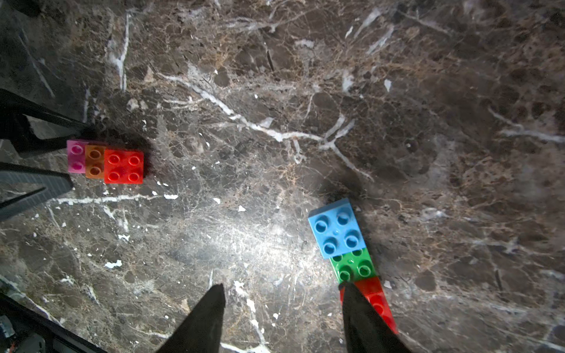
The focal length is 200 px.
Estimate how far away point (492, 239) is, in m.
0.153
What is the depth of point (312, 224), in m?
0.146
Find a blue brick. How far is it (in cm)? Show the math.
Location: (332, 219)
Edges: (315, 237), (356, 222)
Apparent size = √((356 − 315)² + (237 − 222)²) = 44 px
True size ≈ 3.1 cm
Distance = focal length × true size ÷ apparent size = 200 × 3.1 ÷ 44 = 14.1 cm
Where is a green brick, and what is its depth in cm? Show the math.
Location: (354, 267)
Edges: (334, 272), (371, 261)
Apparent size = √((371 − 334)² + (272 − 261)²) = 39 px
True size ≈ 3.1 cm
Distance = focal length × true size ÷ apparent size = 200 × 3.1 ÷ 39 = 15.9 cm
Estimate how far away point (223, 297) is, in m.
0.094
